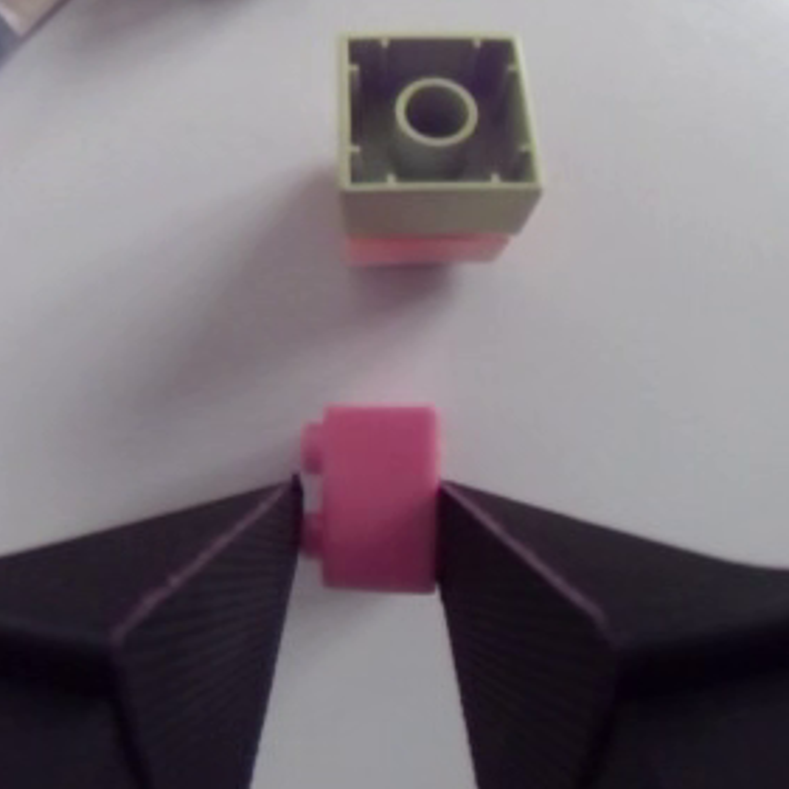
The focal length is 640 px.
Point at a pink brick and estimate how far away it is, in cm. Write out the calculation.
Position in the image: (369, 487)
Opposite edges: (370, 408), (370, 591)
Apparent size = 591 - 408 = 183 px
Actual size: about 3.1 cm
Distance from the camera = focal length * actual size / apparent size = 640 * 3.1 / 183 = 10.8 cm
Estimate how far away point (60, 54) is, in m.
0.150
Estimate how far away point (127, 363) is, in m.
0.138
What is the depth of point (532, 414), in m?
0.135
